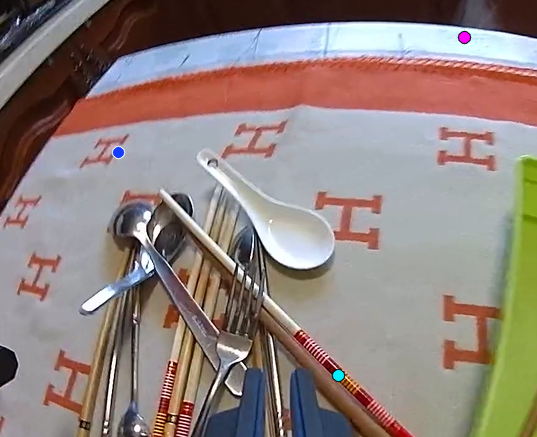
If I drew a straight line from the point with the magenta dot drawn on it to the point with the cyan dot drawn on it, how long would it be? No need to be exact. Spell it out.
Forty-one centimetres
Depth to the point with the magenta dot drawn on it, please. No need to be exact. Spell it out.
Thirty-eight centimetres
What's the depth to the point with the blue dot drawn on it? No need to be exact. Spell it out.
Thirty-eight centimetres
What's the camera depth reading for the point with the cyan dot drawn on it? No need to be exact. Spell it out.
Nineteen centimetres
